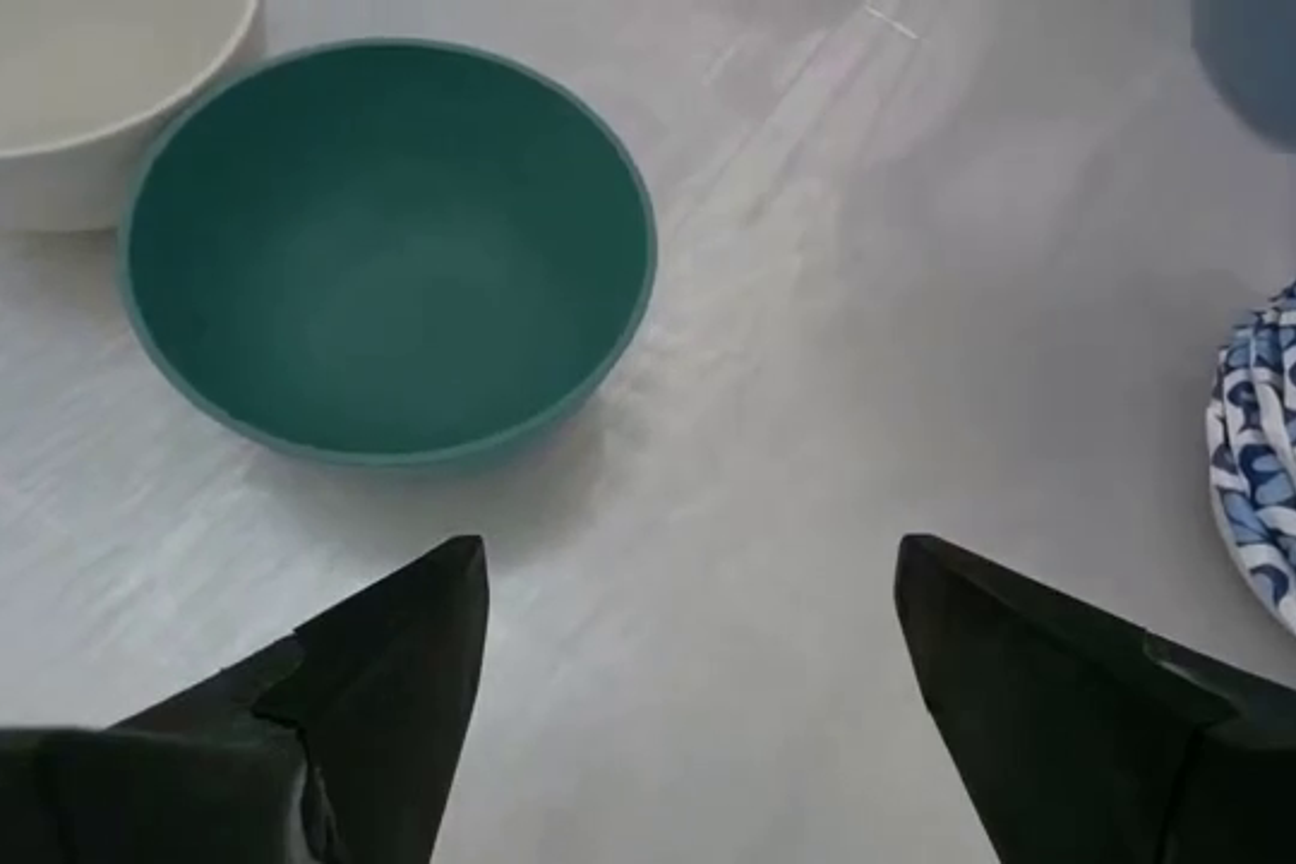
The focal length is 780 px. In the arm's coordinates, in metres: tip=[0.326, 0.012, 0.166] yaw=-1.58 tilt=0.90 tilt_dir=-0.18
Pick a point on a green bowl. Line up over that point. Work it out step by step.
Green bowl: pixel (390, 253)
Spot straight below the gripper: (553, 749)
Gap right in the image ~ -0.069 m
Gap up in the image ~ 0.161 m
Image right, in the arm's axes = (cos(yaw), sin(yaw)) = (cos(-1.58), sin(-1.58)) = (-0.009, -1.000)
Image up, in the arm's axes = (-sin(yaw), cos(yaw)) = (1.000, -0.009)
Move = gap right * image right + gap up * image up = -0.069 * (-0.009, -1.000) + 0.161 * (1.000, -0.009) = (0.162, 0.068) m
New position = tip + move = (0.326, 0.012) + (0.162, 0.068) = (0.488, 0.080) m
Length of the move = sqrt(0.162**2 + 0.068**2) = 0.176 m
Lined up before moving (within 0.02 m)? 0.176 >= 0.02, so no
